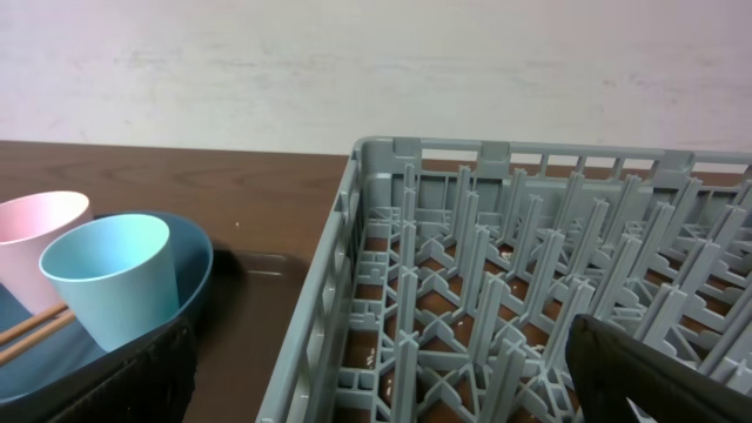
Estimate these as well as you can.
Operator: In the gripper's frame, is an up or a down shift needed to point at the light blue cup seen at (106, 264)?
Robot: Down.
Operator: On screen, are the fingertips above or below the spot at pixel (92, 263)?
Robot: Below.
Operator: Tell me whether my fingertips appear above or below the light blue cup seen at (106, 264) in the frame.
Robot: Below.
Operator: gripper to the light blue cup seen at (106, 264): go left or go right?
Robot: Left.
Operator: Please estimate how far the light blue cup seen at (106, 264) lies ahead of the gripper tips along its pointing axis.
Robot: About 0.165 meters.
